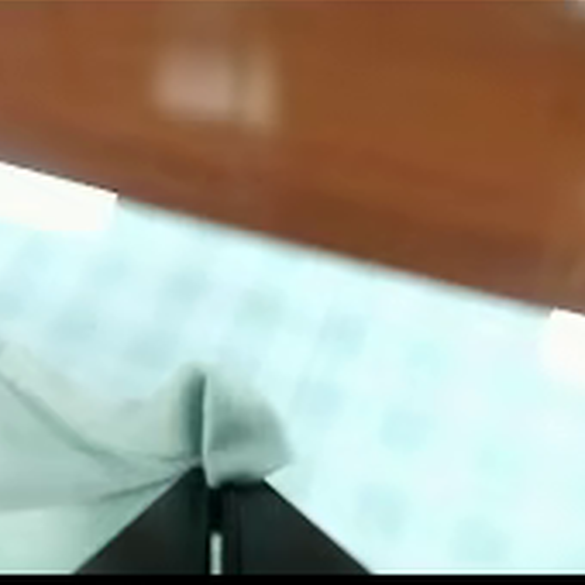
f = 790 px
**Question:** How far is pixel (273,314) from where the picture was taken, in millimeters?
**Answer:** 738 mm

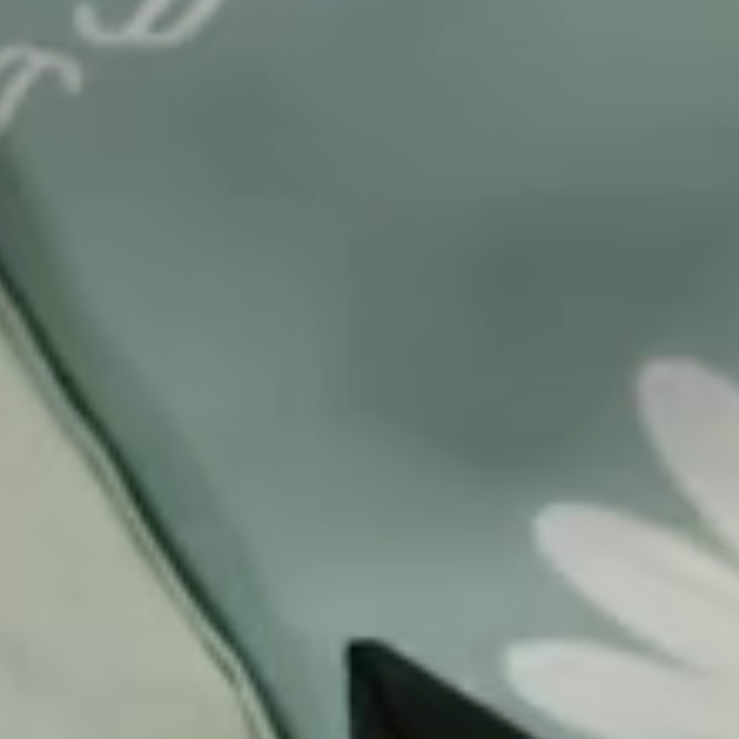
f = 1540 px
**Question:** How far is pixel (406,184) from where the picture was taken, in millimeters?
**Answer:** 179 mm

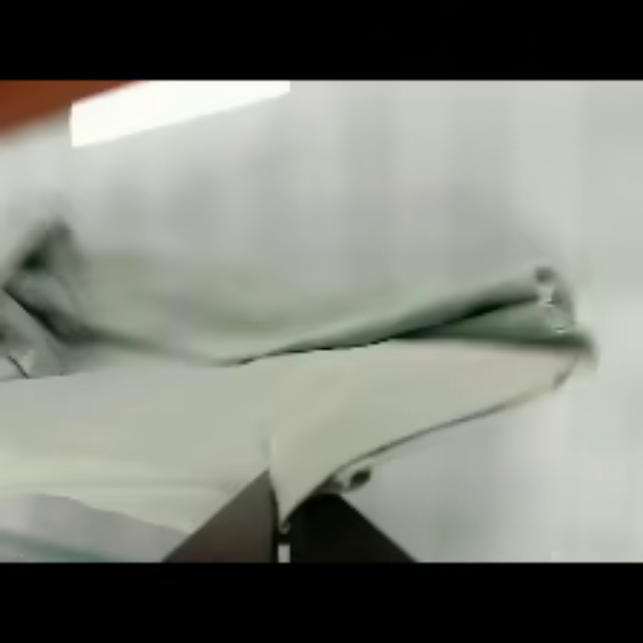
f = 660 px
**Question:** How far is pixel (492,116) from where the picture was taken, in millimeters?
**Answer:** 437 mm

